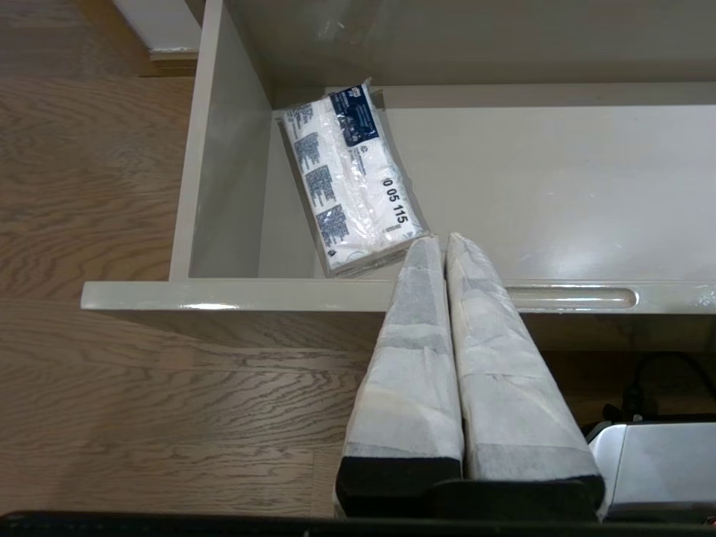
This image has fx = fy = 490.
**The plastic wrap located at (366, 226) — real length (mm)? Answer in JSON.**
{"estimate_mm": 195}

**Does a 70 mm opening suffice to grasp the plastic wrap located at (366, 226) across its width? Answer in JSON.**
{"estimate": false}

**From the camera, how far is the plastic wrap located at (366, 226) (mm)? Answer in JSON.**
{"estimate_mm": 487}

